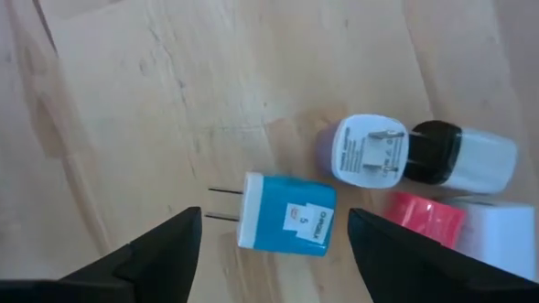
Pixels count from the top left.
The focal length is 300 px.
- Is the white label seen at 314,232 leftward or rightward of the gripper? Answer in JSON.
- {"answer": "right"}
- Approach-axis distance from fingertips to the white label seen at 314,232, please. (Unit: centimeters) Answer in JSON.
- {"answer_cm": 1.6}
